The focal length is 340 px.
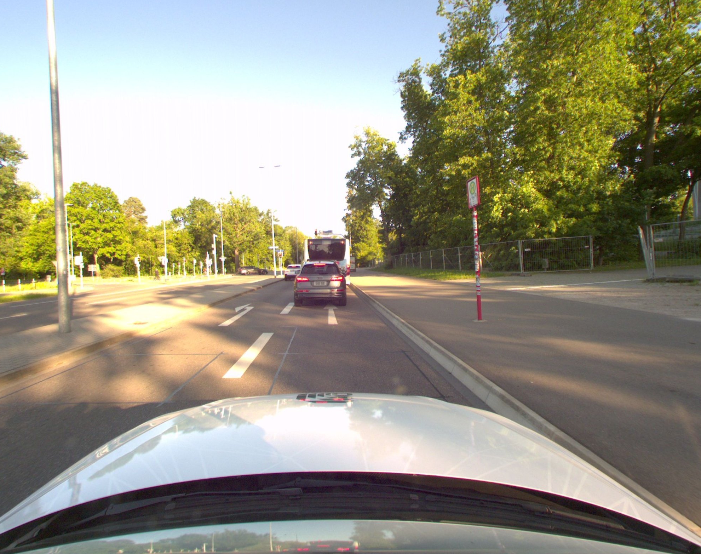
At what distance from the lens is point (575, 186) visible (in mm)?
20911

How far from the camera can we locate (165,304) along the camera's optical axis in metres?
12.0

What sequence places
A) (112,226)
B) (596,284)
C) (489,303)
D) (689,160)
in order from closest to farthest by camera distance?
(489,303)
(596,284)
(689,160)
(112,226)

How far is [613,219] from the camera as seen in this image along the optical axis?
2207 centimetres

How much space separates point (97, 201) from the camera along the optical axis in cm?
6784

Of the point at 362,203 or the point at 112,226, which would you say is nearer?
the point at 362,203

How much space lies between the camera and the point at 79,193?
66.7 m

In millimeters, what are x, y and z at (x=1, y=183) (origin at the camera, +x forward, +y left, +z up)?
(28388, 32053, 8408)

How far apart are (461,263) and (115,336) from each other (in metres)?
26.6

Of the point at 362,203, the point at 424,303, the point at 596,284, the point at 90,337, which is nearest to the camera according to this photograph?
the point at 90,337

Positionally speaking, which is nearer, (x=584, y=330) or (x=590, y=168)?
(x=584, y=330)

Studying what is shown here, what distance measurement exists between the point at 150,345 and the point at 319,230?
3754cm

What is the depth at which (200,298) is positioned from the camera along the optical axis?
14.0 m

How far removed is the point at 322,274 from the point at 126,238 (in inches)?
3192

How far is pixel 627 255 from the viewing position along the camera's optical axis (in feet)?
79.9

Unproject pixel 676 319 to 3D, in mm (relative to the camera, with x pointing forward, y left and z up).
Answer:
(6753, -5791, -734)

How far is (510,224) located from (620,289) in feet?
43.1

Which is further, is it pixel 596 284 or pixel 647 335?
pixel 596 284

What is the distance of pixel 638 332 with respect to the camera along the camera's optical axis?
5.88m

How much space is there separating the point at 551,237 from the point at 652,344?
56.3 feet

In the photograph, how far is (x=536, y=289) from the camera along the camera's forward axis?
12.8 meters

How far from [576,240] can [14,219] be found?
155ft

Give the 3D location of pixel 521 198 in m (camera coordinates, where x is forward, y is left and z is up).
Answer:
(23.44, -11.09, 5.09)
